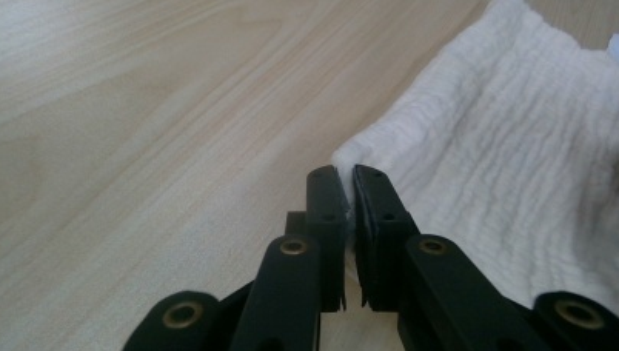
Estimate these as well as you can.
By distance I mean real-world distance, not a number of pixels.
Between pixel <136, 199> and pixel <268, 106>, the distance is 7.1 cm.
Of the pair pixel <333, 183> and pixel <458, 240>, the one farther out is pixel <458, 240>.
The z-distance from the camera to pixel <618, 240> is 16.4 cm.
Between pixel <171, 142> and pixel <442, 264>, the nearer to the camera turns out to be pixel <442, 264>.
